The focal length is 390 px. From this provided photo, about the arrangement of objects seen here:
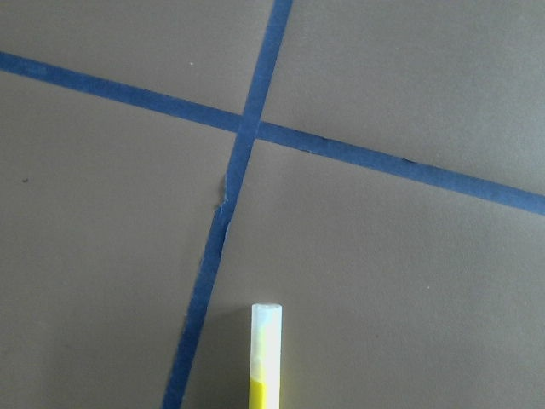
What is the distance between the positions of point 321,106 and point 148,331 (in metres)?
0.154

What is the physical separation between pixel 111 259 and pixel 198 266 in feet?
0.157

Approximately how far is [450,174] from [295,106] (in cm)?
9.2

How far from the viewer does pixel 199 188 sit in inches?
8.47

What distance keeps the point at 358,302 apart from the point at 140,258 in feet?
0.394

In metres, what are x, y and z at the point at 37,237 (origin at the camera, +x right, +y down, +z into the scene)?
(-0.129, 0.019, 0.214)

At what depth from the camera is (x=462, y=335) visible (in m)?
0.212

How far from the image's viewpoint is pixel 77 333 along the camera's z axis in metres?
0.212

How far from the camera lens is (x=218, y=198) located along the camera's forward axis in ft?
0.705

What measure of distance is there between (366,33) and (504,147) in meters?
0.099

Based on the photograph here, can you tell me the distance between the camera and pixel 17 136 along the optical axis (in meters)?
0.216

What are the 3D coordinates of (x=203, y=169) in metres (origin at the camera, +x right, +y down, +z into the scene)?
(-0.038, -0.018, 0.215)

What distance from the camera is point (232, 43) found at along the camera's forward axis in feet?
0.715

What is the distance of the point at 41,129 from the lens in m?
0.216

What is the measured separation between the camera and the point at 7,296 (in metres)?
0.213

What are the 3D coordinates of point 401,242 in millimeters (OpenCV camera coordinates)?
(70, 21, 214)

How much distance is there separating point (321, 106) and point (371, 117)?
0.028 metres

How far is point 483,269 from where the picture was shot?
0.702ft
